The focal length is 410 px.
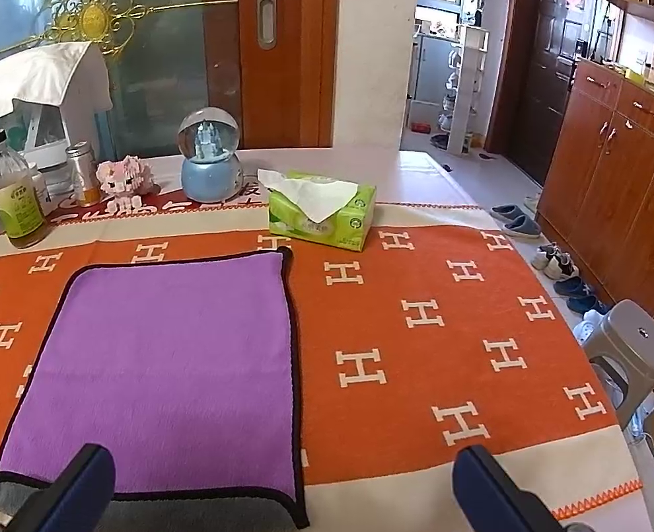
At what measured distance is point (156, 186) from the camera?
696 millimetres

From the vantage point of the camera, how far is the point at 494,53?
2.760 m

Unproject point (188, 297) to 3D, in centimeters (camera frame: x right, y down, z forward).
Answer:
(-16.1, 3.5, 45.2)

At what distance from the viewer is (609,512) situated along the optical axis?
272 mm

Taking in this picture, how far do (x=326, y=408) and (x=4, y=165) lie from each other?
57.4 cm

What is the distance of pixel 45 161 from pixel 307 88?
54.1 centimetres

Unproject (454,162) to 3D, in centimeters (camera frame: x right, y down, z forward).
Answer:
(95.4, -78.8, 286.8)

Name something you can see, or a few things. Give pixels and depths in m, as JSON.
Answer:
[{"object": "grey stool", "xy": [626, 351], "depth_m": 0.958}]

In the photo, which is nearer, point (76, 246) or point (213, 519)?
point (213, 519)

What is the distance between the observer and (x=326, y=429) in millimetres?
341

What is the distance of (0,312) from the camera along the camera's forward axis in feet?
1.360

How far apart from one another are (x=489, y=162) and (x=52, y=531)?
11.030 feet

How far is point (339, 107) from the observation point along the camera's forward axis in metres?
0.834

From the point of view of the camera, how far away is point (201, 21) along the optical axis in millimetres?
702

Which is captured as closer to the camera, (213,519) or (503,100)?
(213,519)

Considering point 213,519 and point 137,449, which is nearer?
point 213,519

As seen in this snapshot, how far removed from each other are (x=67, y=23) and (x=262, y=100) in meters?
0.474

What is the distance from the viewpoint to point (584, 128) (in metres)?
1.730
